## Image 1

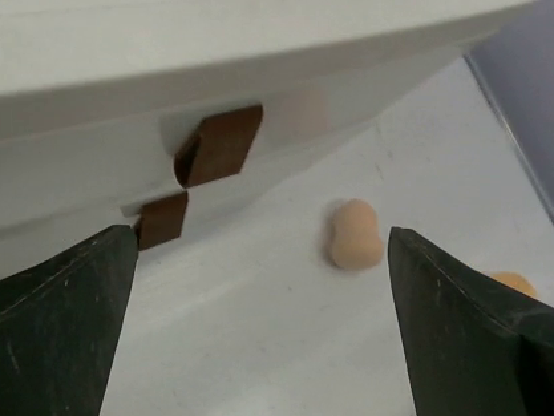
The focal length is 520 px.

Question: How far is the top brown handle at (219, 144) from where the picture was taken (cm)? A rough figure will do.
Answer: 16cm

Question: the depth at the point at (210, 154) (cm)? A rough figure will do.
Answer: 16cm

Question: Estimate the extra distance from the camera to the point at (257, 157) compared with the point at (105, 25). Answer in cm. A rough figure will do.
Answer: 12cm

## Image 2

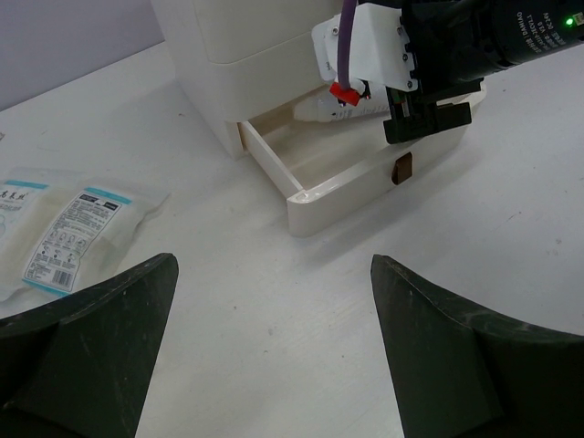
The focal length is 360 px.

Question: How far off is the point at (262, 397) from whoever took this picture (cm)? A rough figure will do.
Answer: 33cm

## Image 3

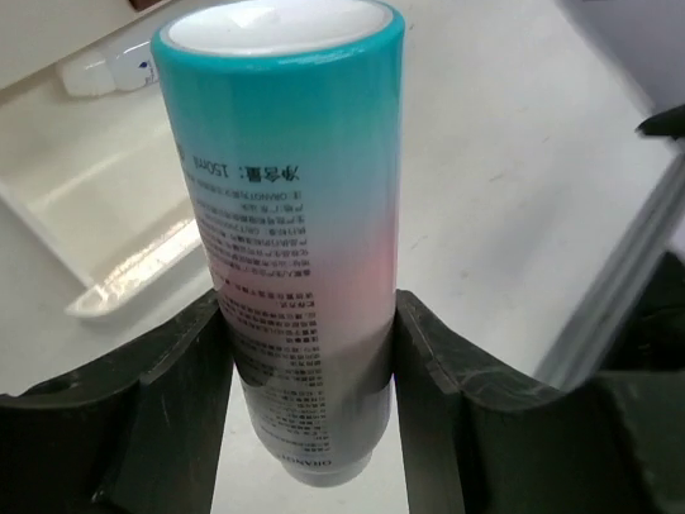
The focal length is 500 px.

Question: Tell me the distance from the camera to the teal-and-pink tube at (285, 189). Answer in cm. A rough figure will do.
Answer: 8cm

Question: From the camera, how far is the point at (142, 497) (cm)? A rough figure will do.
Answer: 8cm

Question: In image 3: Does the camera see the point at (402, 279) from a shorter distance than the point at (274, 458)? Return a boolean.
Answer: False

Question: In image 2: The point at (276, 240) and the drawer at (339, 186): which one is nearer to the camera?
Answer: The drawer at (339, 186)

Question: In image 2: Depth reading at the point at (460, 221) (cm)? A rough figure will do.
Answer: 41cm

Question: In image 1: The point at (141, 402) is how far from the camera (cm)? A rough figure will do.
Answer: 32cm

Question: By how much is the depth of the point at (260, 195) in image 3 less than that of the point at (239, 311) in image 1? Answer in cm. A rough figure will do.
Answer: 28cm

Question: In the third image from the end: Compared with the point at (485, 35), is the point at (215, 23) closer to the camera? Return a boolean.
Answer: True

